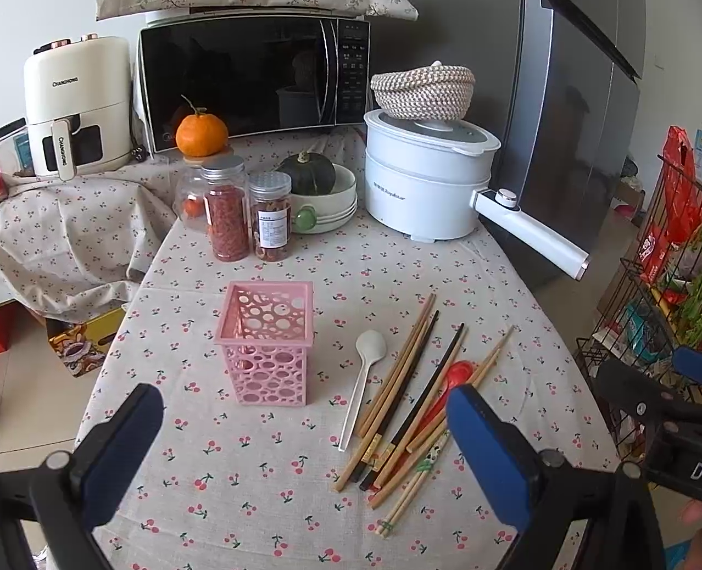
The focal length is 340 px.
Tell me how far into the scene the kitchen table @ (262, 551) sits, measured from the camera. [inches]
About 7.7 inches
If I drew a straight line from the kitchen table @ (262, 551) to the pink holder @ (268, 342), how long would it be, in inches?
About 6.8 inches
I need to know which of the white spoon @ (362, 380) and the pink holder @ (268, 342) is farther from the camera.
The white spoon
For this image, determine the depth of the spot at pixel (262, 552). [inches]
About 7.7 inches
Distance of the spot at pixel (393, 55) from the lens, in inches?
About 29.8 inches
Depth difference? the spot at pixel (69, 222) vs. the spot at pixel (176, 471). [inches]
About 8.9 inches
